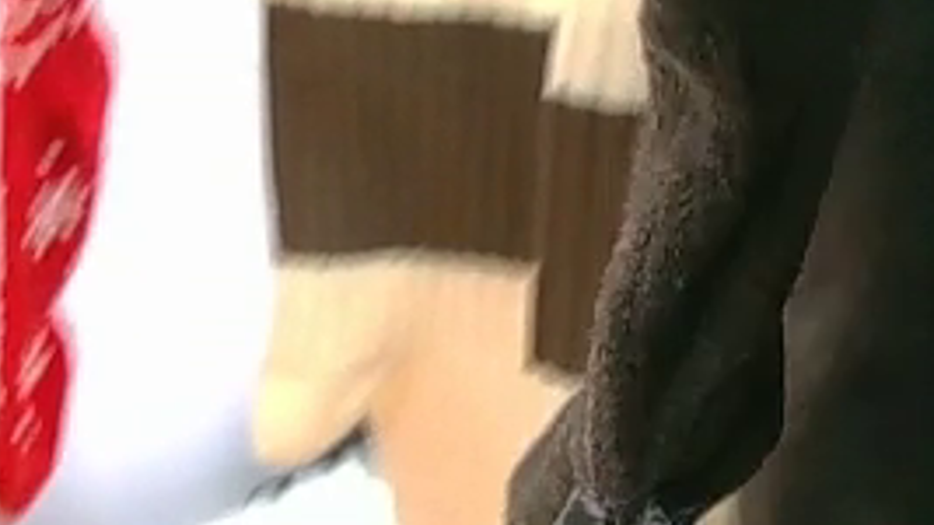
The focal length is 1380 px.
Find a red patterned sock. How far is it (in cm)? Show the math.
Location: (50, 29)
Endpoints: (0, 27), (98, 28)
Size in pixels = √((98 − 0)² + (28 − 27)²) = 98 px
True size ≈ 2.1 cm
Depth = focal length × true size ÷ size in pixels = 1380 × 2.1 ÷ 98 = 29.6 cm
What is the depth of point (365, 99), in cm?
31.7
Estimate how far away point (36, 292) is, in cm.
34.8
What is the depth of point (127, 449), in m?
0.59
